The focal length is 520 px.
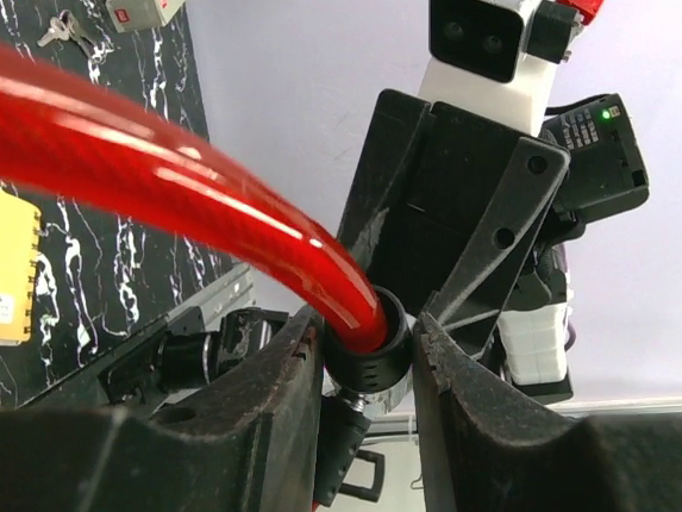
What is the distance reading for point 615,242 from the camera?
2.389 feet

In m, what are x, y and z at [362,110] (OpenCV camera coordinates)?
(0.033, -0.213, 0.753)

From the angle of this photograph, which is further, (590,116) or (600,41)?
(600,41)

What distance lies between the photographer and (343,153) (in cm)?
77.2

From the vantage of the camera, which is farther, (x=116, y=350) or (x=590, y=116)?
(x=116, y=350)

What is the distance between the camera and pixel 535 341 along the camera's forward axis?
1.472 feet

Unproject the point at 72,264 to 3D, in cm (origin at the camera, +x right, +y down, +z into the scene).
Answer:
(-23.3, 0.8, 46.1)

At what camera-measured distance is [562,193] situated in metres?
0.28

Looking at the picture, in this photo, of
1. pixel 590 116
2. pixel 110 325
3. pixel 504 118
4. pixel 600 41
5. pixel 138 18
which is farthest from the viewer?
pixel 600 41

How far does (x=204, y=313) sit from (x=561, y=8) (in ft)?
1.94

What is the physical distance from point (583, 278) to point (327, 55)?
0.50m

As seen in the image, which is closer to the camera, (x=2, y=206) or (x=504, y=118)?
(x=504, y=118)

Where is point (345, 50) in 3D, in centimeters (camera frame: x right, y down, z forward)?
(0.8, -29.4, 73.8)

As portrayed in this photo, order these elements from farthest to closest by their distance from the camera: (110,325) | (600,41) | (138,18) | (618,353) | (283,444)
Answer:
(618,353)
(600,41)
(138,18)
(110,325)
(283,444)

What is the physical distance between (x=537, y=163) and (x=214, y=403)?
0.17 m

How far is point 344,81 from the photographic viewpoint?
2.454ft

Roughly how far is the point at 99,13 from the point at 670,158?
72.8cm

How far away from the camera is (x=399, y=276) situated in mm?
245

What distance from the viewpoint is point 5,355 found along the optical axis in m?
0.38

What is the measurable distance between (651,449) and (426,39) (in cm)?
76.2

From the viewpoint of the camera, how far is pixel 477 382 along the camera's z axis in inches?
3.42

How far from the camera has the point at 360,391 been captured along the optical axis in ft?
0.41

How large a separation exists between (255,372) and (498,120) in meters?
0.18
